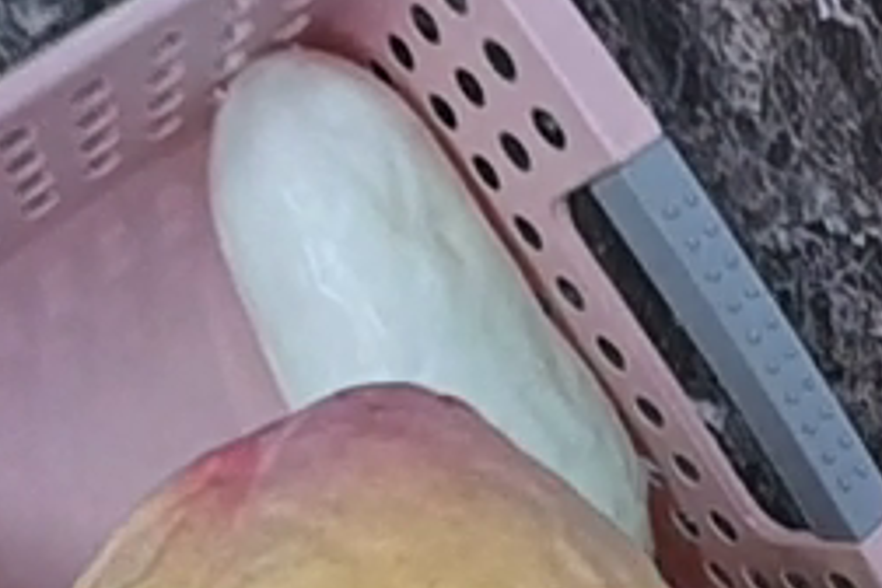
<question>Dragging the grey handle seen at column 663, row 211 to the right in the image: toward the centre or away from the centre?</question>
<answer>away from the centre</answer>
<question>Tapping the grey handle on its right edge sends it which way, away from the centre or toward the centre of the image?</question>
<answer>toward the centre</answer>
